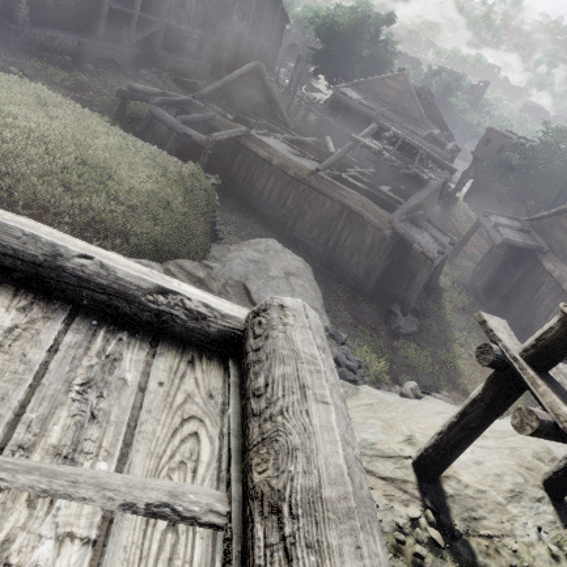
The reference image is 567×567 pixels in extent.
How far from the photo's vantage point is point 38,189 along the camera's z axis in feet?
34.8

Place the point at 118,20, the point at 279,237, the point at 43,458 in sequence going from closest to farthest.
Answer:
the point at 43,458
the point at 279,237
the point at 118,20

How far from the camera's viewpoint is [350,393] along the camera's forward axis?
10.0m

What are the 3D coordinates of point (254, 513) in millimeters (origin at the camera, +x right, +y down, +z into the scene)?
(-99, 830, 1644)

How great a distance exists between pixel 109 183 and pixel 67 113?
12.1ft

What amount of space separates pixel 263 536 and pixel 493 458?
734cm

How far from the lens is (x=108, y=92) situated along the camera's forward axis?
2588 centimetres

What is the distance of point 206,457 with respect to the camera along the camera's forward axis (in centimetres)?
199

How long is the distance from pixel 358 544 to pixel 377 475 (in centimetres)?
551

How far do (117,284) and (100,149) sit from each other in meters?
12.2

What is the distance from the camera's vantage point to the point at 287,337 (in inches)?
86.9

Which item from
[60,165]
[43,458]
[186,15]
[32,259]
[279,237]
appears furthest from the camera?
[186,15]

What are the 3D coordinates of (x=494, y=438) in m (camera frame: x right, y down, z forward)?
(4.08, 2.94, 8.24)

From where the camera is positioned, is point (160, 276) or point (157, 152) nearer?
point (160, 276)

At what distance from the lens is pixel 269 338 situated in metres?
2.24

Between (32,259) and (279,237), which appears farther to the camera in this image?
(279,237)

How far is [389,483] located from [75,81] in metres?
27.4

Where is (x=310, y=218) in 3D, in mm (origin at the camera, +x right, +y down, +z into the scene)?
(1375, -3277, 20323)

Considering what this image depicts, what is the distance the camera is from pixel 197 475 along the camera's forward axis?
1904mm

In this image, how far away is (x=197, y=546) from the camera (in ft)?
5.60

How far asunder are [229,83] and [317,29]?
82.2 ft

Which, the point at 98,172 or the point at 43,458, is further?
the point at 98,172

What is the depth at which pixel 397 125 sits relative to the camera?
110ft
